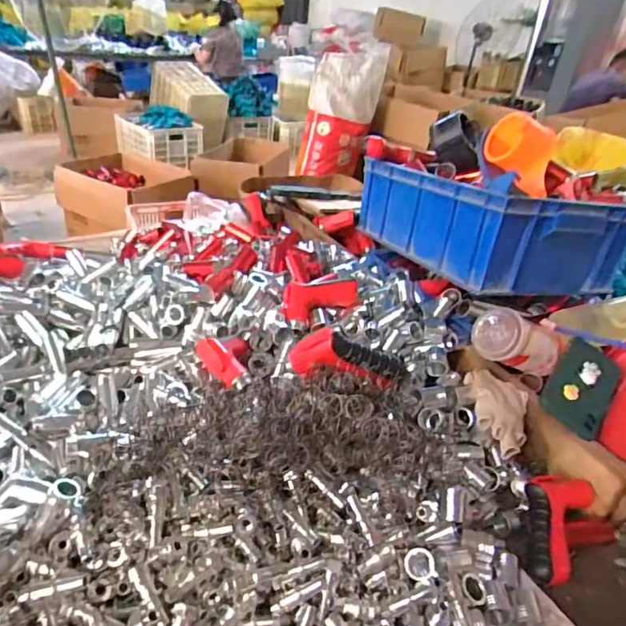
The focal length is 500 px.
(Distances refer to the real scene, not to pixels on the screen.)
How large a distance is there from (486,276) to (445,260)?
9.1 cm

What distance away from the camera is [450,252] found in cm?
79.9

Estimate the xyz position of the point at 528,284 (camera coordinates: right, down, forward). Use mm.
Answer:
(319, -40, 767)

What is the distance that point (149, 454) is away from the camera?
46.7cm

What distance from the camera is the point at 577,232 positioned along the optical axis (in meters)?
0.755

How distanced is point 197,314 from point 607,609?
2.056 feet

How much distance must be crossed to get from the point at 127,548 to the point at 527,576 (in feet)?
1.380

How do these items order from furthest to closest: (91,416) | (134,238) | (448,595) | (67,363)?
(134,238) → (67,363) → (91,416) → (448,595)

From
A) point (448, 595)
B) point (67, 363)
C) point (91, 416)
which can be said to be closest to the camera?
point (448, 595)

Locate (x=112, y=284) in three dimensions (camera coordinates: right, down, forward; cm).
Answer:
(-33.7, -4.8, 83.0)

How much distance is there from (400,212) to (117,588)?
28.81 inches

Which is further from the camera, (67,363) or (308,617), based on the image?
(67,363)

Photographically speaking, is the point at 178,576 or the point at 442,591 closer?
the point at 178,576

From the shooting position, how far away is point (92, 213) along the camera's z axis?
7.762 feet

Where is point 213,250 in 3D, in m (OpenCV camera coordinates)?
(-0.192, -0.119, 0.965)

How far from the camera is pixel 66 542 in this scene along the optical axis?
412 millimetres

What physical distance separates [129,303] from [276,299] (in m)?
0.248

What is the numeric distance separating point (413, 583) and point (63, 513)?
1.103ft

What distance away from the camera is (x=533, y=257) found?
2.468 ft

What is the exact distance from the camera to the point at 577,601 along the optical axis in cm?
53.4

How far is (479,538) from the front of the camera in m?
0.525

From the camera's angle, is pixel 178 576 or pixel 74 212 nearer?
pixel 178 576

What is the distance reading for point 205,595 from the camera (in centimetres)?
41.1
